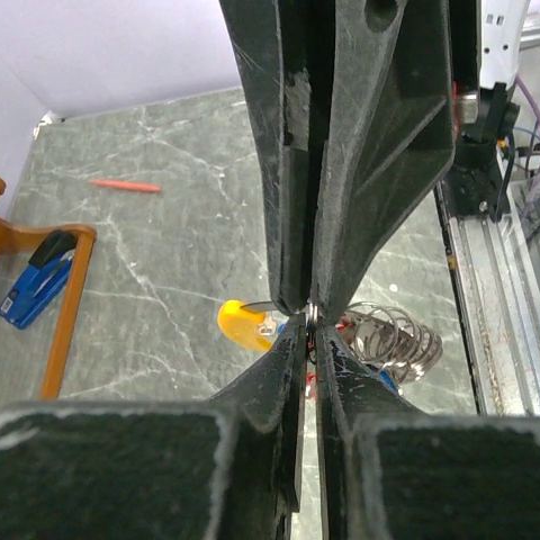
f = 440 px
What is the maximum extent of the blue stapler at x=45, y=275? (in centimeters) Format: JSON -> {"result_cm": 14.9}
